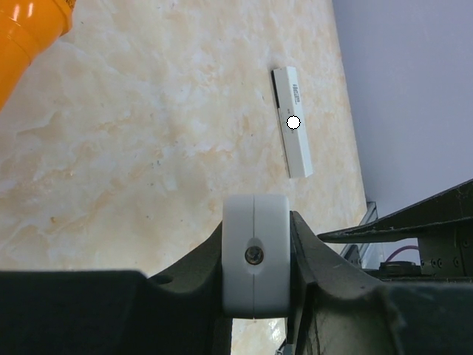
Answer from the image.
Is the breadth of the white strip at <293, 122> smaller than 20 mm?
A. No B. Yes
A. No
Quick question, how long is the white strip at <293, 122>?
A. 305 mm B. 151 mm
B. 151 mm
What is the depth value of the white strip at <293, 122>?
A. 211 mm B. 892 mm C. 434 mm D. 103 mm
C. 434 mm
